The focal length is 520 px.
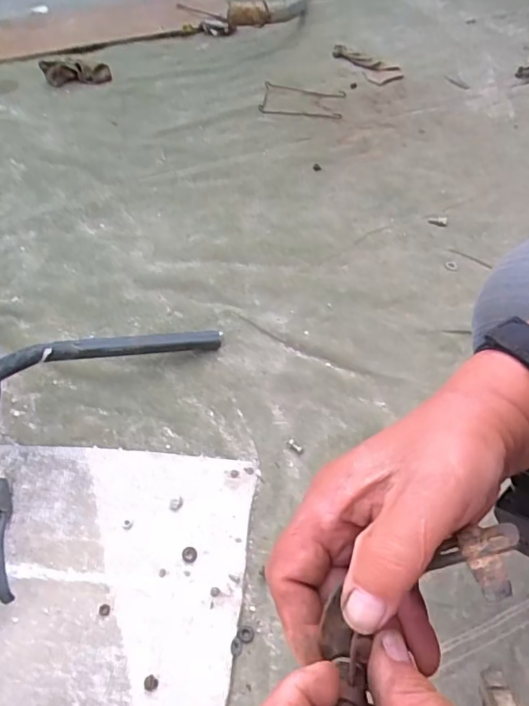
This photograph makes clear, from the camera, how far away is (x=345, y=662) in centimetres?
21.7

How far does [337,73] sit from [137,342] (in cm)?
86.9

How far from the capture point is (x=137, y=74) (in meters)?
1.160

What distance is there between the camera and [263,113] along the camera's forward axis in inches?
42.93

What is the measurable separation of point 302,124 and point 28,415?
788mm

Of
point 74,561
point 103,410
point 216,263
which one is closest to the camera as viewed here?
point 74,561

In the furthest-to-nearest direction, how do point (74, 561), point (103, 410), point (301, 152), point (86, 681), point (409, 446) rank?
point (301, 152) > point (103, 410) > point (74, 561) > point (86, 681) > point (409, 446)

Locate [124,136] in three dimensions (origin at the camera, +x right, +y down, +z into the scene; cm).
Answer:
(-27.7, -42.9, 103.8)

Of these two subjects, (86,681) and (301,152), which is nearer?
(86,681)

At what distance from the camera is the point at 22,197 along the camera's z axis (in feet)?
3.087

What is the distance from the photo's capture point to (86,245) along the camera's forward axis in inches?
34.03

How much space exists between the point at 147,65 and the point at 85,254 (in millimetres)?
583

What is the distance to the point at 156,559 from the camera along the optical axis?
563 mm

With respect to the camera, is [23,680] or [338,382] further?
[338,382]

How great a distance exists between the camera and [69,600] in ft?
1.773

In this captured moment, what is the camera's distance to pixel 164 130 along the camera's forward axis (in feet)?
3.492

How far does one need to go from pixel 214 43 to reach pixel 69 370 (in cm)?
98.3

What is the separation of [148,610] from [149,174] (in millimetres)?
748

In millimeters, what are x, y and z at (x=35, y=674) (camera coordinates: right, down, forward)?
(-220, 309, 503)

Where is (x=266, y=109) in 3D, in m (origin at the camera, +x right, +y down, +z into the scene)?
(0.004, -0.512, 1.102)

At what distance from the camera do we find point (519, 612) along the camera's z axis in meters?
0.528

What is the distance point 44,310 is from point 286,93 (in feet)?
2.380

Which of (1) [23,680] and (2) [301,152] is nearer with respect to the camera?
(1) [23,680]
